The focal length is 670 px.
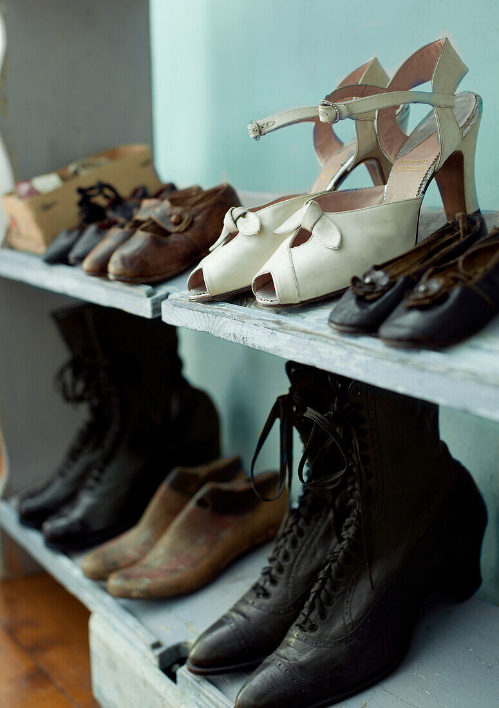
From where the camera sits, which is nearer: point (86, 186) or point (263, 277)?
point (263, 277)

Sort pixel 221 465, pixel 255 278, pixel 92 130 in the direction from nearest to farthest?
1. pixel 255 278
2. pixel 221 465
3. pixel 92 130

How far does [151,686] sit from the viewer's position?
37.2 inches

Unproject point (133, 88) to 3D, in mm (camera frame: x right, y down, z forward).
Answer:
(-251, -575, 1449)

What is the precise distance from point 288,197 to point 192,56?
0.78 meters

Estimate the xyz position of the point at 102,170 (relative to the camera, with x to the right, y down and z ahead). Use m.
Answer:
(-0.28, -0.35, 1.28)

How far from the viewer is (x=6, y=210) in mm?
1316

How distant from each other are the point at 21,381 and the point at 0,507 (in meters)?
0.28

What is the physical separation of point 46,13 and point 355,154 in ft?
2.82

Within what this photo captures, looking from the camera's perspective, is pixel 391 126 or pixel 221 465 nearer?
pixel 391 126

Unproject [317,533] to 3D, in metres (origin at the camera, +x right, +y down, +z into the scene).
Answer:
(0.09, 0.24, 0.89)

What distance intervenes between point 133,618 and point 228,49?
42.7 inches

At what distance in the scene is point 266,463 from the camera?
1429 mm

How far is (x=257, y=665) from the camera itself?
0.86 m

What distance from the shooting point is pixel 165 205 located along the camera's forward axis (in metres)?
0.97

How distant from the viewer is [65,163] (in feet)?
4.68

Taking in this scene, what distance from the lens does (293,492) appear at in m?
1.36

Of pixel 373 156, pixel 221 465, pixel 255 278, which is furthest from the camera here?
pixel 221 465

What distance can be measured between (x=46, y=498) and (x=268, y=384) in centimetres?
51

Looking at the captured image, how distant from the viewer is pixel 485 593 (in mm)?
1046

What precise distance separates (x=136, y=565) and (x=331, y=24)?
96cm

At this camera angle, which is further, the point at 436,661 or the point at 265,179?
the point at 265,179

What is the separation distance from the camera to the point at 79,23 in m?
1.38
